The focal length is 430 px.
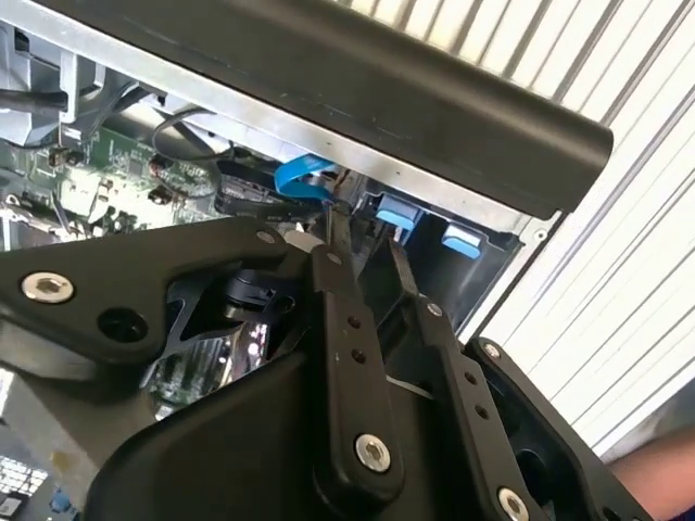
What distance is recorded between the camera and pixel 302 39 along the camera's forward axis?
145 mm

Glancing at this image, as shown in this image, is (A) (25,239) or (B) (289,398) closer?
(B) (289,398)

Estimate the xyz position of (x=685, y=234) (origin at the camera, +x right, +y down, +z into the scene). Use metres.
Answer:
(0.263, -0.018, 0.329)

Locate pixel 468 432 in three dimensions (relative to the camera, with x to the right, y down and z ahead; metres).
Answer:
(0.023, 0.032, 0.079)

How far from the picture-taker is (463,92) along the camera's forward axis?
0.15m

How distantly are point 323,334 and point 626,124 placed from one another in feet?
1.01

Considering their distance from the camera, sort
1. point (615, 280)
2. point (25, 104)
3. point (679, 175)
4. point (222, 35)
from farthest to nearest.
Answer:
point (615, 280) → point (679, 175) → point (25, 104) → point (222, 35)

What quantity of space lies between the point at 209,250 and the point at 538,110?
12.4 centimetres

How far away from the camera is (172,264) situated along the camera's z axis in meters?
0.09

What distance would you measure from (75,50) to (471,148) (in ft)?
0.49

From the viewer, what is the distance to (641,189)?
31.6 cm

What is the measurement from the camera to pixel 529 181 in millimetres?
157

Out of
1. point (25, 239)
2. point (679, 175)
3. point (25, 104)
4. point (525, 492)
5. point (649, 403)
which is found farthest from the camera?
point (649, 403)

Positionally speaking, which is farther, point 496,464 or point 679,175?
point 679,175

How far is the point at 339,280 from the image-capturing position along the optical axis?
0.362 ft

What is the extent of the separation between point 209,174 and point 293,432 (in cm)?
29.4

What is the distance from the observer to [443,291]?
24.8cm

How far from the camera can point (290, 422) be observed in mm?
73

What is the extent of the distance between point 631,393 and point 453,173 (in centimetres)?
39.0

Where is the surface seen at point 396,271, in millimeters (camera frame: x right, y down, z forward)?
(17, 4, 140)

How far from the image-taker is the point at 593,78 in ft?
0.93

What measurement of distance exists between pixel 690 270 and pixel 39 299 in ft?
1.41

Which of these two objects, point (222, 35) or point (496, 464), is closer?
point (496, 464)
